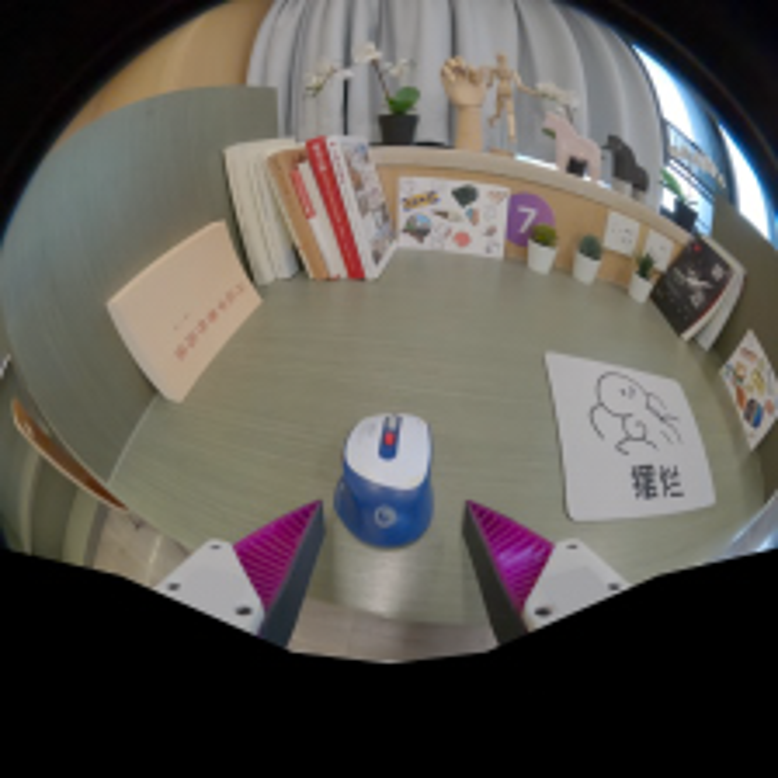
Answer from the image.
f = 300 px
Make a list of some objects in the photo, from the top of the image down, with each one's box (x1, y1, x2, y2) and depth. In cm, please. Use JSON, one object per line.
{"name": "red book", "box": [306, 135, 365, 278], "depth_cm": 31.3}
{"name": "beige book", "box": [267, 146, 330, 281], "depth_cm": 32.7}
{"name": "sticker sheet", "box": [396, 177, 511, 260], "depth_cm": 50.7}
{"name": "small potted plant", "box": [528, 222, 559, 274], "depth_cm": 46.2}
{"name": "beige book", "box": [108, 222, 260, 403], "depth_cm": 29.1}
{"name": "small potted plant", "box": [573, 236, 601, 285], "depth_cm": 45.3}
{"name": "blue and white device", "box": [333, 413, 434, 549], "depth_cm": 18.9}

